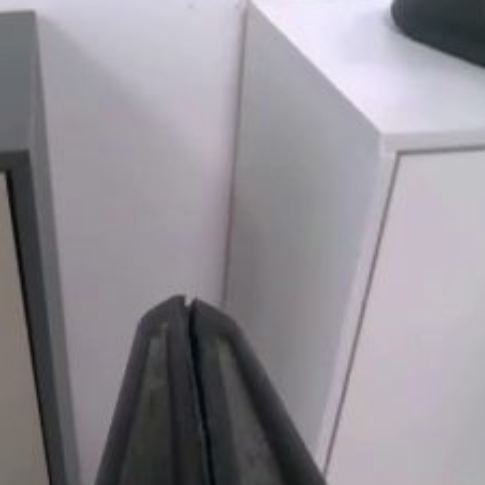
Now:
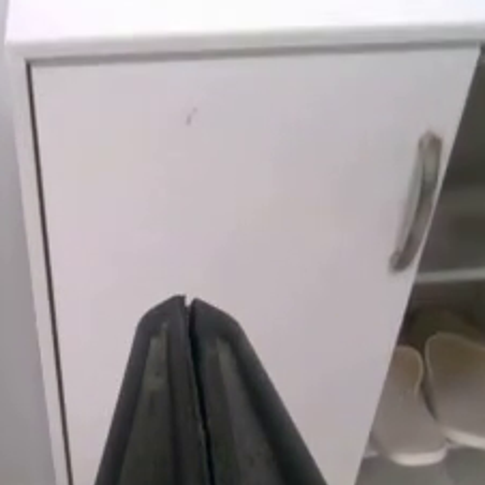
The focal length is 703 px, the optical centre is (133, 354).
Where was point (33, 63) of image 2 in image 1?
[403, 153]
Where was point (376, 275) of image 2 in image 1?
out of view
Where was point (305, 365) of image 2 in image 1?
out of view
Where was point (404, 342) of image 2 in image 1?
out of view
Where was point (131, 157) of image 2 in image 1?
[470, 240]
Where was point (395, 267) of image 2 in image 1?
out of view
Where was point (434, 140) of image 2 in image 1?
out of view
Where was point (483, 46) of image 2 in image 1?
out of view
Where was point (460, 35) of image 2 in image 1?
out of view
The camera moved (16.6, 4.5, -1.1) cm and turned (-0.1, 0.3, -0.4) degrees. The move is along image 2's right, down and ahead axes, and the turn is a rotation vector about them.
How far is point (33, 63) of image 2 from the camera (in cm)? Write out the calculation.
Match in image 1: (403, 153)
Lens distortion: small
Without the rotation = (403, 153) rotated by (0.1, -0.3, 0.4) degrees = (400, 154)
Disparity in x = 400 − 33 = 367 px
Pixels from centre = 400 − 133 = 267 px
Depth = (focal length × move right − pixels from centre × move ahead) / disparity = (703 × 16.6 − 267 × (-1.1)) / 367 = (11669.8 − (-293.7)) / 367 = 11963.5 / 367 = 32.6 cm
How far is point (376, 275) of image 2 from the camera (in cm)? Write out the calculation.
Match in image 1: out of view, so can't triangulate
Depth by eye ≈ 42.4 cm
